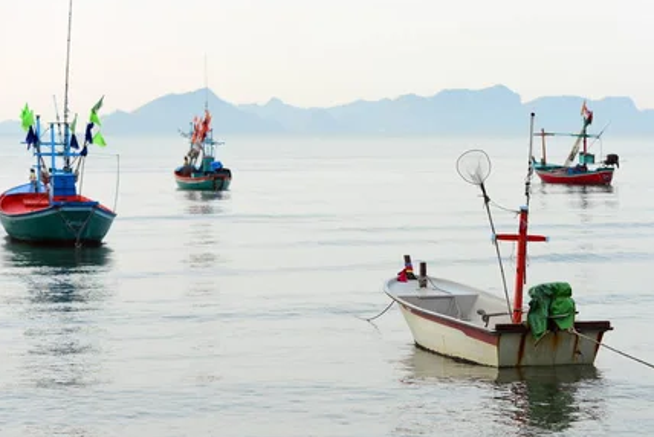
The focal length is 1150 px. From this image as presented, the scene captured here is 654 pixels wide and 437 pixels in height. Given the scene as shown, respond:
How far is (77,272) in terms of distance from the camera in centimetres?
3918

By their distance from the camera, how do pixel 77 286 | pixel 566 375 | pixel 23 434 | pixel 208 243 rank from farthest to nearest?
pixel 208 243 → pixel 77 286 → pixel 566 375 → pixel 23 434

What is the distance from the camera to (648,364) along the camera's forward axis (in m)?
21.5

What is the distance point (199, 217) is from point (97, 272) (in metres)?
25.2

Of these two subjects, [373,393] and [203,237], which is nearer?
[373,393]

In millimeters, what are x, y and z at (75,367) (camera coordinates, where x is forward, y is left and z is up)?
(23036, 5011, -2974)

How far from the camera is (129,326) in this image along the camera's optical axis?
2811cm

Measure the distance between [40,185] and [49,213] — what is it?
6.73 meters

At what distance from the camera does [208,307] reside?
31046mm

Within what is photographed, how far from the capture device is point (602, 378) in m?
21.4

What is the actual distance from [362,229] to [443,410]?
36637 millimetres

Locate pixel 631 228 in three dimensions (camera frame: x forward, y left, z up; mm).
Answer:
(56228, -15074, -490)

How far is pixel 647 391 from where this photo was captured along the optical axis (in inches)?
806

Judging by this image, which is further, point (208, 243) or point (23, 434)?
point (208, 243)

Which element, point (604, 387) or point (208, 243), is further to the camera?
point (208, 243)

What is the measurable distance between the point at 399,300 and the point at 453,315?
1.24 metres

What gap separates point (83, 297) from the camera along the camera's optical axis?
33.4 meters

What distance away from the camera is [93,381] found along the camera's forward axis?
21.7 m

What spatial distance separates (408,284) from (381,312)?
4706 millimetres

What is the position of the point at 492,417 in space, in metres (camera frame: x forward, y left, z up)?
(18.51, -2.69, -3.24)

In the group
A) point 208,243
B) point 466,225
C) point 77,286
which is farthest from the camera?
point 466,225

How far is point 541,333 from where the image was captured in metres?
20.5

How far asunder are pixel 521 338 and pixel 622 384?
2.13m
